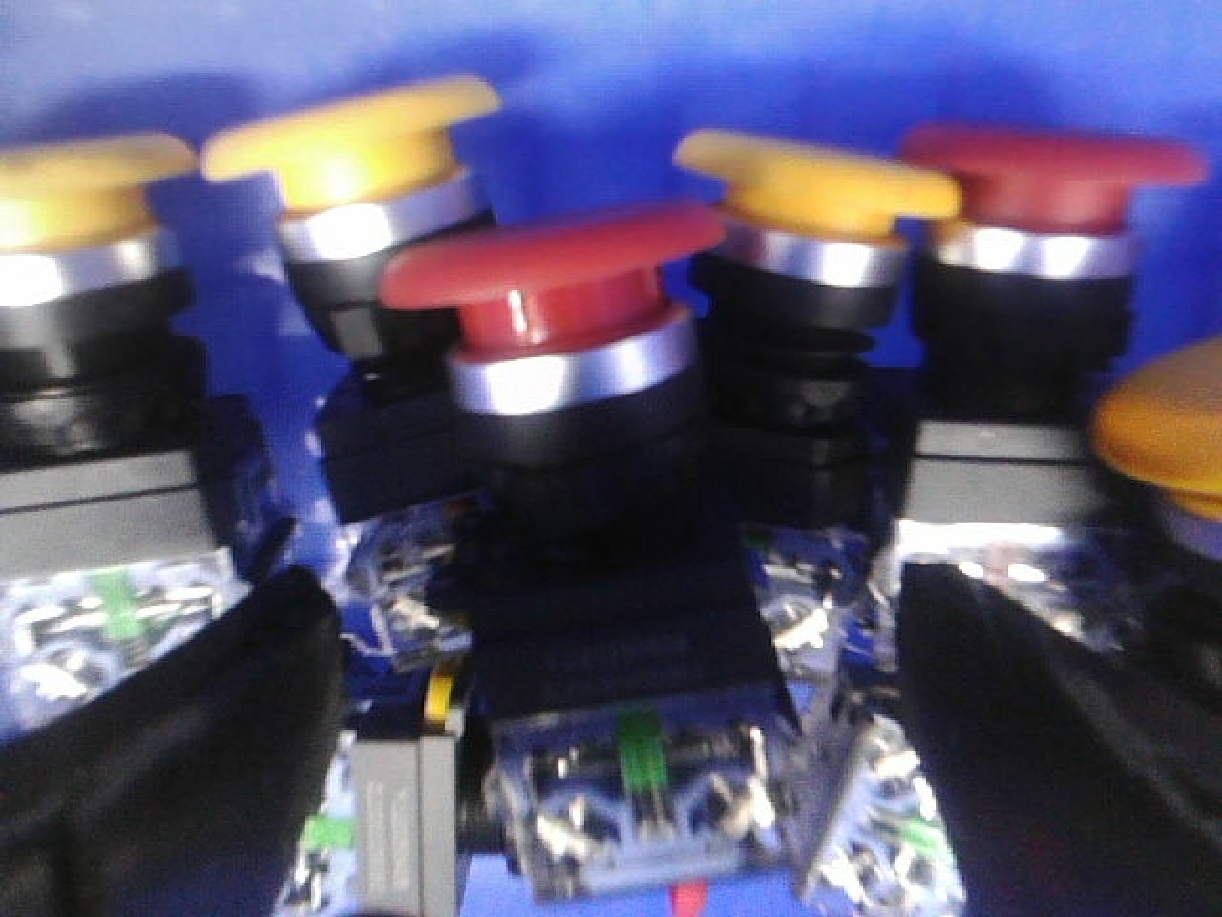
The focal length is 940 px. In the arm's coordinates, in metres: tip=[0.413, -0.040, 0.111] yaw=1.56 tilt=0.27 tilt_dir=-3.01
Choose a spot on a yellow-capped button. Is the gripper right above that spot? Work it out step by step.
Yellow-capped button: pixel (379, 144)
Going straight down, the gripper lands at: (608, 688)
Gap right in the picture ≈ -0.027 m
Gap up in the picture ≈ 0.064 m
Picture right, in the arm's axes = (cos(yaw), sin(yaw)) = (cos(1.56), sin(1.56)) = (0.011, 1.000)
Picture up, in the arm's axes = (-sin(yaw), cos(yaw)) = (-1.000, 0.011)
Move = gap right · picture right + gap up · picture up = -0.027 · (0.011, 1.000) + 0.064 · (-1.000, 0.011) = (-0.064, -0.026) m
New position = tip + move = (0.413, -0.040) + (-0.064, -0.026) = (0.349, -0.066) m
Length of the move = √((-0.064)² + (-0.026)²) = 0.069 m
Lined up (within 0.02 m)? 0.069 ≥ 0.02, so no
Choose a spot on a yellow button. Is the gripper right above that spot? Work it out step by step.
Yellow button: pixel (69, 195)
Going straight down, the gripper lands at: (608, 688)
Gap right in the picture ≈ -0.061 m
Gap up in the picture ≈ 0.056 m
Picture right, in the arm's axes = (cos(yaw), sin(yaw)) = (cos(1.56), sin(1.56)) = (0.011, 1.000)
Picture up, in the arm's axes = (-sin(yaw), cos(yaw)) = (-1.000, 0.011)
Move = gap right · picture right + gap up · picture up = -0.061 · (0.011, 1.000) + 0.056 · (-1.000, 0.011) = (-0.057, -0.060) m
New position = tip + move = (0.413, -0.040) + (-0.057, -0.060) = (0.356, -0.100) m
Length of the move = √((-0.057)² + (-0.060)²) = 0.083 m
Lined up (within 0.02 m)? 0.083 ≥ 0.02, so no
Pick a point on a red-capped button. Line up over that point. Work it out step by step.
Red-capped button: pixel (1028, 180)
Going straight down, the gripper lands at: (608, 688)
Gap right in the picture ≈ 0.047 m
Gap up in the picture ≈ 0.064 m
Picture right, in the arm's axes = (cos(yaw), sin(yaw)) = (cos(1.56), sin(1.56)) = (0.011, 1.000)
Picture up, in the arm's axes = (-sin(yaw), cos(yaw)) = (-1.000, 0.011)
Move = gap right · picture right + gap up · picture up = 0.047 · (0.011, 1.000) + 0.064 · (-1.000, 0.011) = (-0.063, 0.048) m
New position = tip + move = (0.413, -0.040) + (-0.063, 0.048) = (0.350, 0.008) m
Length of the move = √((-0.063)² + 0.048²) = 0.079 m
Lined up already (within 0.02 m)? 0.079 ≥ 0.02, so no
